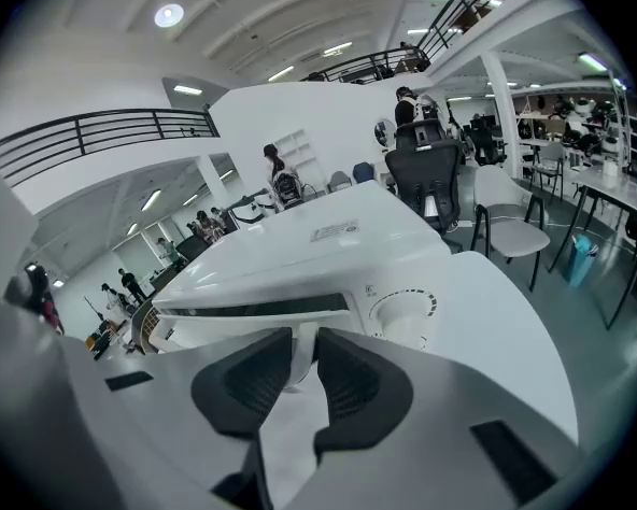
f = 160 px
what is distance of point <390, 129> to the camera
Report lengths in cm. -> 261 centimetres
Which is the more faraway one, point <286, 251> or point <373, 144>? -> Point <373, 144>
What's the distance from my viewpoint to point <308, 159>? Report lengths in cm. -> 304 centimetres
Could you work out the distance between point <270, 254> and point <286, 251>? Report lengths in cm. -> 2 centimetres
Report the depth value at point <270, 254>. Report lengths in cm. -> 17 centimetres
